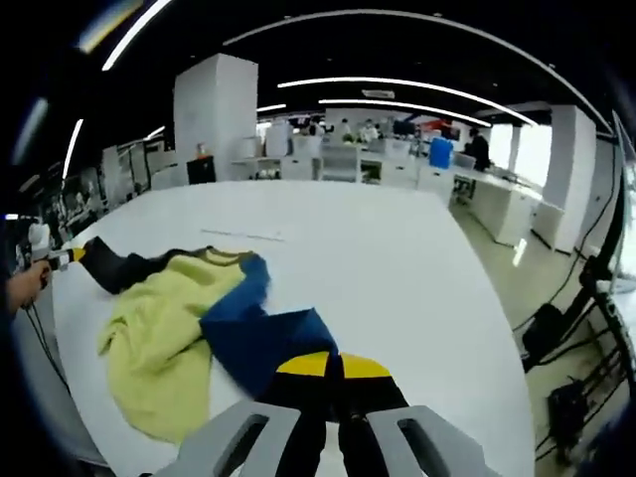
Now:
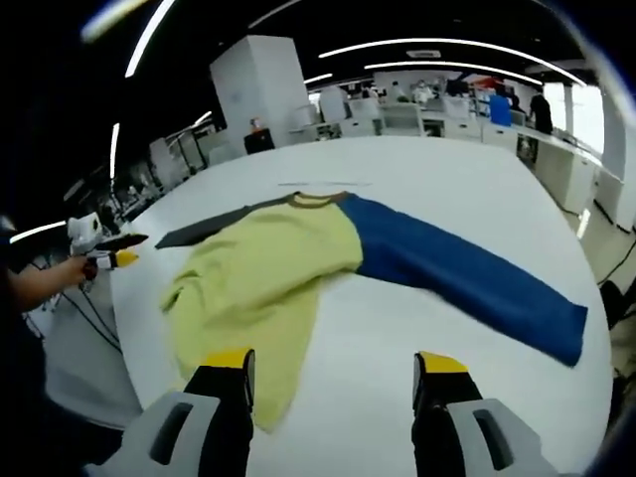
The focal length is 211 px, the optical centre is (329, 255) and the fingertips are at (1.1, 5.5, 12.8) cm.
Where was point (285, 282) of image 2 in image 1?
[190, 336]
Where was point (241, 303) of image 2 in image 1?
[157, 353]
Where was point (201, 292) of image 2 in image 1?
[128, 340]
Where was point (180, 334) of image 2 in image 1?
[114, 379]
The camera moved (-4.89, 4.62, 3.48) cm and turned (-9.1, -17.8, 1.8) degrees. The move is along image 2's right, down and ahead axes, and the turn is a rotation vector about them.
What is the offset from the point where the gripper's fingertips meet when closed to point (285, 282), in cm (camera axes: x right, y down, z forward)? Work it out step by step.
Same point in image 1: (190, 336)
Lens distortion: too large to triangulate
Estimated depth ≈ 24.3 cm
Right of the camera = (x − centre x) × depth / focal length = (285 − 329) × 24.3 / 211 = -5.1 cm
Down from the camera = (y − centre y) × depth / focal length = (282 − 255) × 24.3 / 211 = 3.1 cm
From the fingertips = (right, down, depth) − fingertips = (-5.1, 3.1, 24.3) − (1.1, 5.5, 12.8) = (-6.2, -2.4, 11.5) cm
Between the fingers? no
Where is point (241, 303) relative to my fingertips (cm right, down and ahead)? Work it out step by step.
Same point in image 1: (157, 353)
Lens distortion: too large to triangulate
Estimated depth ≈ 23.4 cm
Right of the camera ≈ -10.6 cm
Down from the camera ≈ 5.7 cm
From the fingertips = (right, down, depth) − fingertips = (-10.6, 5.7, 23.4) − (1.1, 5.5, 12.8) = (-11.7, 0.2, 10.6) cm
Between the fingers? no
